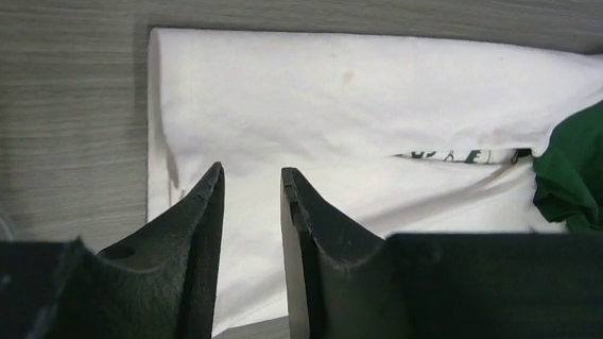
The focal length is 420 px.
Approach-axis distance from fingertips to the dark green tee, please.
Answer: 15.7 cm
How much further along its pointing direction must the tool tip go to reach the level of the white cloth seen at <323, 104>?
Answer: 12.9 cm
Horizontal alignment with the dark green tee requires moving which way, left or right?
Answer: Right
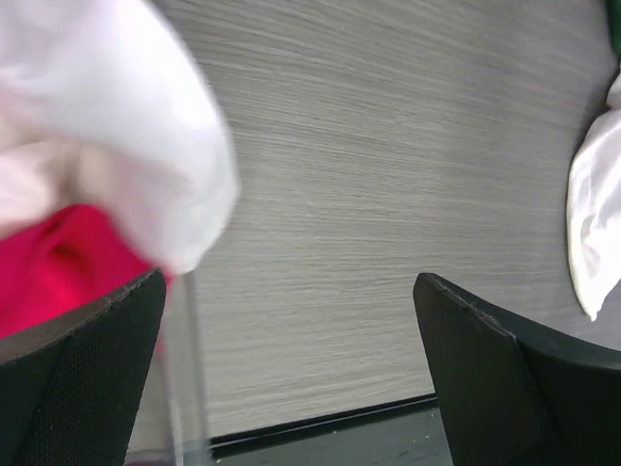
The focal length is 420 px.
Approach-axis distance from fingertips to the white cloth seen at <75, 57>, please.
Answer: 4.6 cm
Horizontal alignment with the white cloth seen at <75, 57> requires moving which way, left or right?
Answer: Left
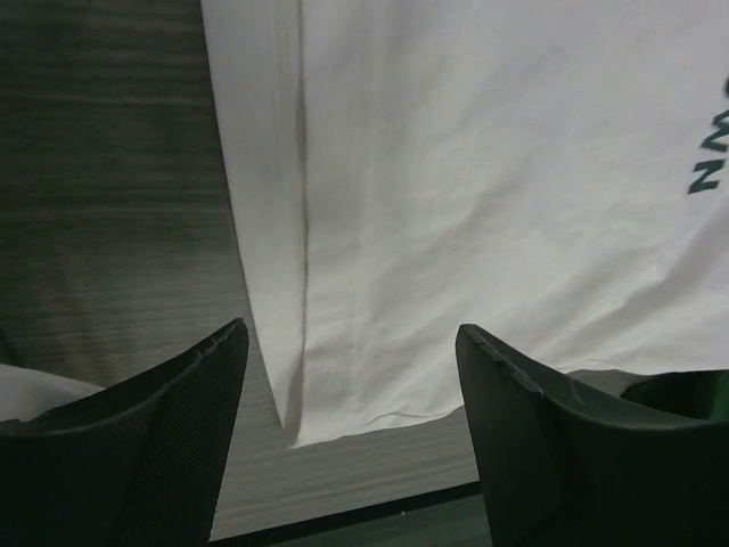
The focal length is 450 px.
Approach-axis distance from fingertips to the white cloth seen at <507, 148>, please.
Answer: 7.8 cm
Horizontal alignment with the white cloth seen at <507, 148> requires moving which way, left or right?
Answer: Right
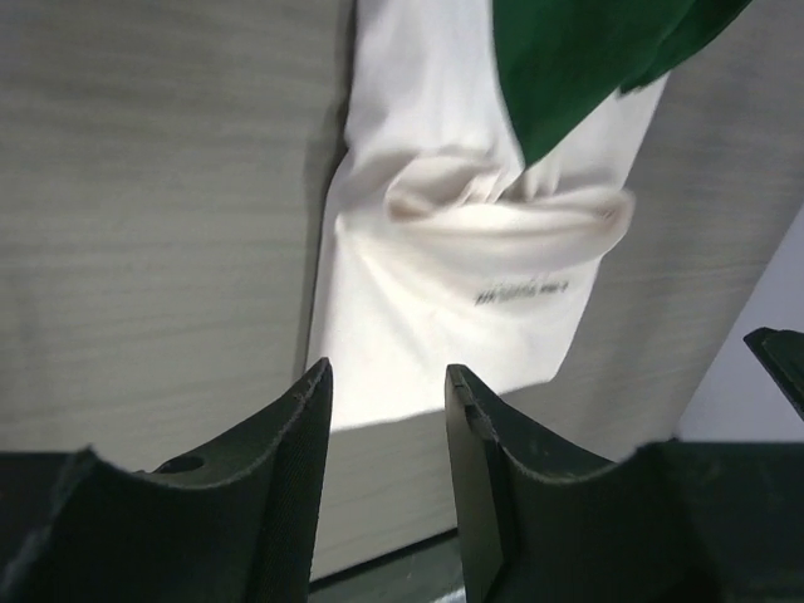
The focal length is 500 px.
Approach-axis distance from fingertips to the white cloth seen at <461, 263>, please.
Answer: 14.2 cm
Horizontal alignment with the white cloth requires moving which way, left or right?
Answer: Right
